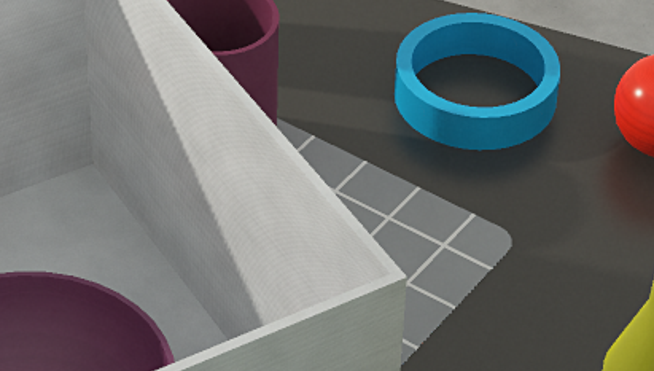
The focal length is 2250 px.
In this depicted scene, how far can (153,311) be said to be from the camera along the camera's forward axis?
45.19 inches

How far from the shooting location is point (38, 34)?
115.0cm

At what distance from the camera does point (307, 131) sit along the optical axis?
49.57 inches

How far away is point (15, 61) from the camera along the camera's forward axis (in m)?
1.15

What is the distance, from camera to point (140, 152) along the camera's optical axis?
115.5 cm

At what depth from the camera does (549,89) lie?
125.5cm

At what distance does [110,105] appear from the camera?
117.1 cm

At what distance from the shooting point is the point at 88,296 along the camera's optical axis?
1.10 metres

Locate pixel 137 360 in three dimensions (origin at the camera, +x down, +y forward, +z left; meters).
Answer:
(0.084, 1.086, 0.091)

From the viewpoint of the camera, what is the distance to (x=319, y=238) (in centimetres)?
98.9
